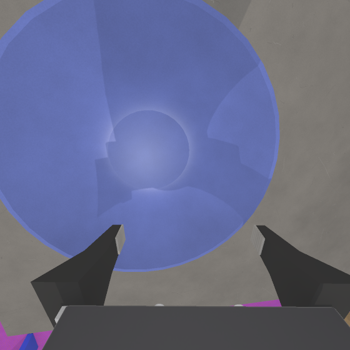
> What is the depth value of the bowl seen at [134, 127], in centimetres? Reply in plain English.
Depth: 14.6 cm.
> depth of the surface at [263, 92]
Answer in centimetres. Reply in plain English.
Roughly 10.4 cm.
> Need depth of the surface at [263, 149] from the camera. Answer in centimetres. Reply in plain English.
Around 12.4 cm.
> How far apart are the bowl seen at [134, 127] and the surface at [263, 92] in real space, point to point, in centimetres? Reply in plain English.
I'd say 10.5 cm.
